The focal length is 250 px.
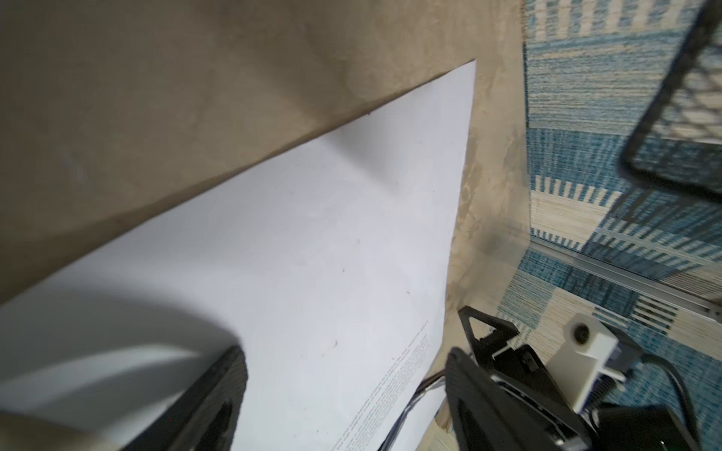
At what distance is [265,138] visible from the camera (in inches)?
3.02

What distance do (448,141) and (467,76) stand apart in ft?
0.12

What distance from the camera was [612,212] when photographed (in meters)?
0.44

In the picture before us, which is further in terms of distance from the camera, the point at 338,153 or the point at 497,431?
the point at 338,153

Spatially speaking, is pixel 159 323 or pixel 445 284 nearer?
pixel 159 323

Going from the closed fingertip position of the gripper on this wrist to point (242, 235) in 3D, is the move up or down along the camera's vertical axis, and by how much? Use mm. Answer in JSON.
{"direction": "up", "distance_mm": 46}

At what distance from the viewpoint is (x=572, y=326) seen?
29.6 cm

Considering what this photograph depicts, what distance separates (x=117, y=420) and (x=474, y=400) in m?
0.10

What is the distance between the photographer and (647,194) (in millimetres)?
357

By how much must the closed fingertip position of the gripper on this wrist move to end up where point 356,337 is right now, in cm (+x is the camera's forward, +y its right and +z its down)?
(6.0, 0.4, 1.7)

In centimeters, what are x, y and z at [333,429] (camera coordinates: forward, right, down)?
(17.1, -1.2, 13.2)

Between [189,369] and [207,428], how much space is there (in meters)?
0.02

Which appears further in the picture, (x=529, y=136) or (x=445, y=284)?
(x=529, y=136)

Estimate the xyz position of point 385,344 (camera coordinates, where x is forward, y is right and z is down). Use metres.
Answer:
(0.189, 0.026, 0.087)

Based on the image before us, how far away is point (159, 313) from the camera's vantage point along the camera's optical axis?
70 millimetres

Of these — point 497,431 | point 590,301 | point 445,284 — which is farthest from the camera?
point 590,301

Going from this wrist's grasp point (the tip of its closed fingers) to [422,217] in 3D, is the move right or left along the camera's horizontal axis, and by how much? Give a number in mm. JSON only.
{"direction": "right", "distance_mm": 48}

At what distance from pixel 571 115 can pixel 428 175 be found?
27.7cm

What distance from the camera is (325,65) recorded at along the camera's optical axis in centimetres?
8.5

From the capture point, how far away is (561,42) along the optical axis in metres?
0.23

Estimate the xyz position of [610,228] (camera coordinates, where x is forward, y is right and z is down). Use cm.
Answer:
(49.1, 50.5, 1.6)

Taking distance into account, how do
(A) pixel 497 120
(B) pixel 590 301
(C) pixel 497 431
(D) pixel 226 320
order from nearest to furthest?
(C) pixel 497 431
(D) pixel 226 320
(A) pixel 497 120
(B) pixel 590 301

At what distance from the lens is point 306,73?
0.08 metres

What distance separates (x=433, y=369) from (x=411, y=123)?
34.1cm

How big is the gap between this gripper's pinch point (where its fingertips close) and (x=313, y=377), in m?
0.05

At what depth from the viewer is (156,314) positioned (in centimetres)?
6.9

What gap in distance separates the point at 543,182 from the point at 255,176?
548 mm
